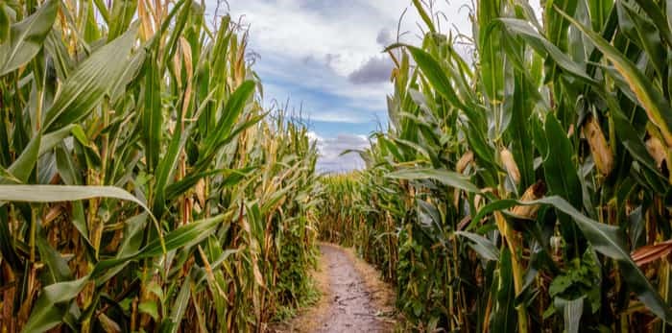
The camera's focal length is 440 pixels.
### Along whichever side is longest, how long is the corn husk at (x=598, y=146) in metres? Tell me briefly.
Roughly 0.23 m at its longest.

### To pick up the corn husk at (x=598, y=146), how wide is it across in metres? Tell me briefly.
Something like 0.06 m.

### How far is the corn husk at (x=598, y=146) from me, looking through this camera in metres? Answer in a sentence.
It's 1.64 m away.

